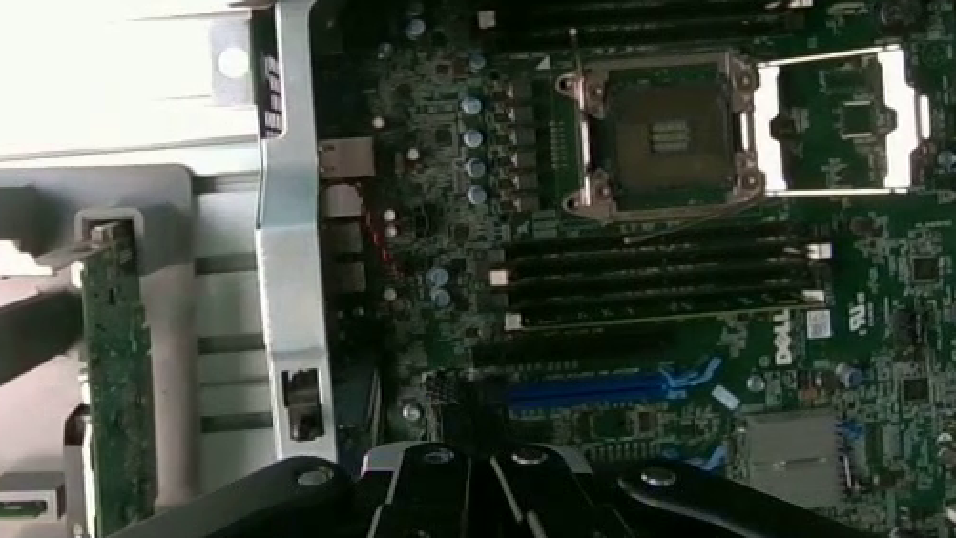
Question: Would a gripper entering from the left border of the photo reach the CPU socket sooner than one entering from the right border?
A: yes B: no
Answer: B: no

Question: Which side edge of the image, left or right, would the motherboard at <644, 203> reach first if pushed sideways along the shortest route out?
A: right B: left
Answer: A: right

